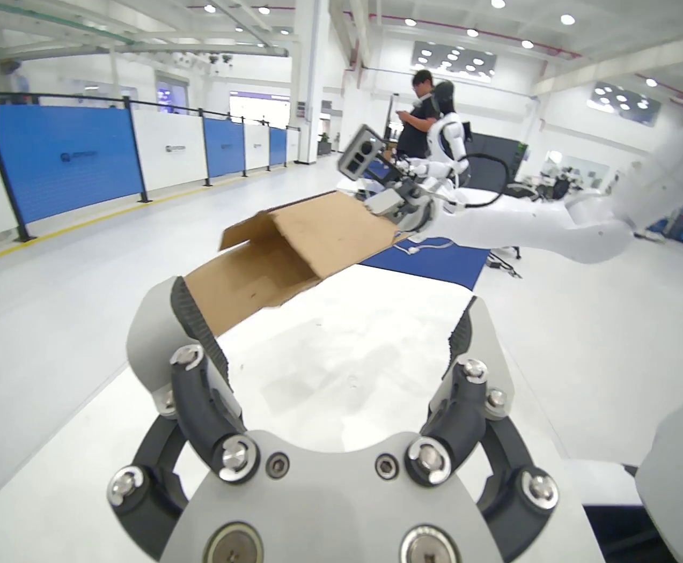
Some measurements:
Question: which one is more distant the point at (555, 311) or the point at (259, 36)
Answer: the point at (259, 36)

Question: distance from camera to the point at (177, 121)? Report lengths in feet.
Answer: 11.2 feet

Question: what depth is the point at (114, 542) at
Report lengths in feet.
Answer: 0.6 feet

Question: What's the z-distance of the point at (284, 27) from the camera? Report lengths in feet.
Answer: 18.4 feet

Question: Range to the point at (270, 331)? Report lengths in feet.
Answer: 1.5 feet

